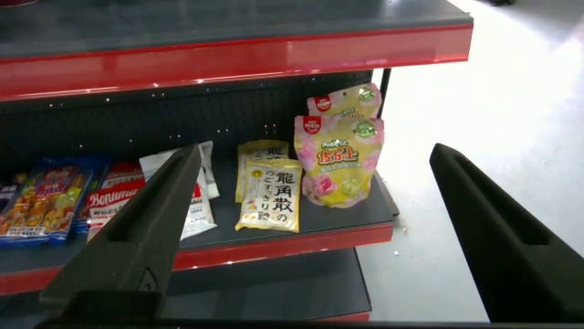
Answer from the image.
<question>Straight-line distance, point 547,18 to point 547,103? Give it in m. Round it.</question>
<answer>1.1 m</answer>
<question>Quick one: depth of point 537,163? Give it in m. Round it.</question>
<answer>1.5 m</answer>
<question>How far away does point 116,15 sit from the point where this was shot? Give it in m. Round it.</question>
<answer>0.4 m</answer>
